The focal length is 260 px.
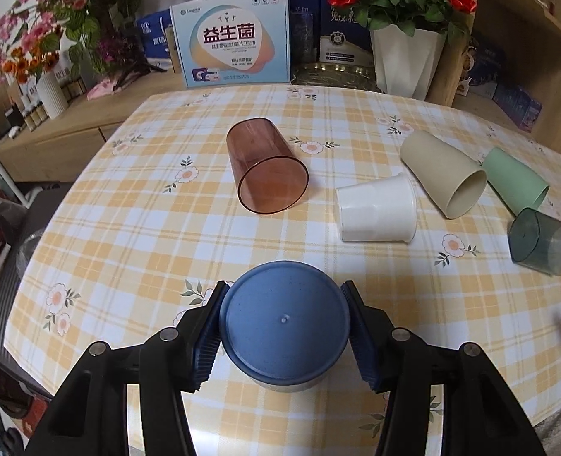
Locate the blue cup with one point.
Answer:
[284, 323]

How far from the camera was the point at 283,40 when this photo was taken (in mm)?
454

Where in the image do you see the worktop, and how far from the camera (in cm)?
(128, 243), 24.8 cm

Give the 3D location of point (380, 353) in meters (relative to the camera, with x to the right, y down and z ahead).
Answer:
(0.032, 0.040, 0.070)

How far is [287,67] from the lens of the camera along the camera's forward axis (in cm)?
51.0

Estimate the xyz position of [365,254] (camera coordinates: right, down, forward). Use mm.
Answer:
(81, 26, 232)

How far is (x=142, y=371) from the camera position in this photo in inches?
2.27

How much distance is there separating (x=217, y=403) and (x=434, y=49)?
0.627 meters

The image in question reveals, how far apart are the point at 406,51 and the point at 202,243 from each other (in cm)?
50.1

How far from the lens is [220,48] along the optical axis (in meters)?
0.475

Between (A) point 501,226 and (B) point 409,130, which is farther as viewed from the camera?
(B) point 409,130

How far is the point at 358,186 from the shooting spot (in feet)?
0.705

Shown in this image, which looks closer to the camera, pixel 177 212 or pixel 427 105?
pixel 177 212

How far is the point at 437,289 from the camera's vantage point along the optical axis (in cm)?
20.5

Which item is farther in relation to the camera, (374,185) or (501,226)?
(501,226)

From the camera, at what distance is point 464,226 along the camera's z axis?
0.246 metres

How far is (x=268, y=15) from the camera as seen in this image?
40.4 cm

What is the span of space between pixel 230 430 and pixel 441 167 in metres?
0.315

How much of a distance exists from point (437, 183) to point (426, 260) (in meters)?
0.084
